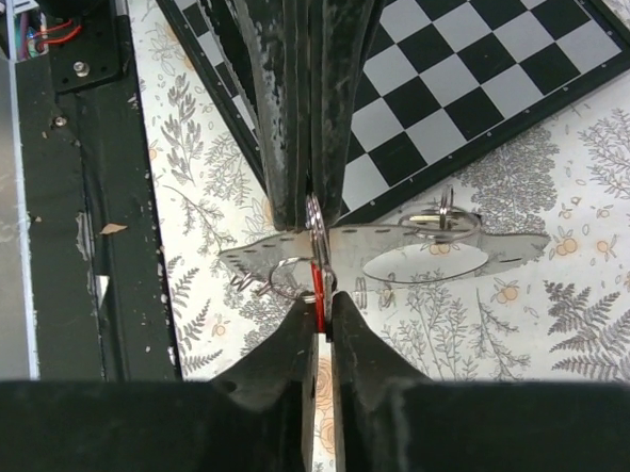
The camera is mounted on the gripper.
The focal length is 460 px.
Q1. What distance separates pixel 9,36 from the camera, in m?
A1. 0.482 m.

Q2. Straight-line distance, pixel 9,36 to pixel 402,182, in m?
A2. 0.433 m.

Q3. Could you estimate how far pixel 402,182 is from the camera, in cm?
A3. 36.2 cm.

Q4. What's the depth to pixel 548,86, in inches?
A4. 14.2 in.

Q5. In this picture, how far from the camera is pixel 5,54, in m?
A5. 0.476 m.

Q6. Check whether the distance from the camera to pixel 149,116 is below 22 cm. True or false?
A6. False.

